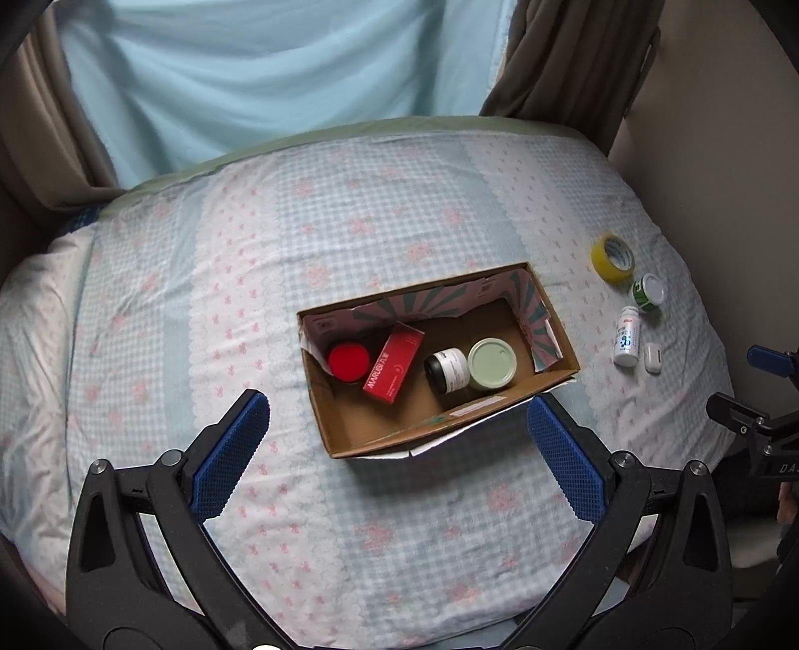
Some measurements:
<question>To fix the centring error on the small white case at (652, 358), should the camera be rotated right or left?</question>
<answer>right</answer>
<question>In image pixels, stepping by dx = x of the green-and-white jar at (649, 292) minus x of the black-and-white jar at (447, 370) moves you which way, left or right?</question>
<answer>right</answer>
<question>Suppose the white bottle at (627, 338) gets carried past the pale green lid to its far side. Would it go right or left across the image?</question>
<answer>left</answer>
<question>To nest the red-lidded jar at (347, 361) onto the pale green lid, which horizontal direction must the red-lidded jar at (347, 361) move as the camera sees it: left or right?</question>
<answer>right</answer>
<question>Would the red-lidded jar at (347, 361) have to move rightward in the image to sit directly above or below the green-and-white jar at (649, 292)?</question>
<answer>yes</answer>
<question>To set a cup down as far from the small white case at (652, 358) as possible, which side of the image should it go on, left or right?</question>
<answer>left</answer>
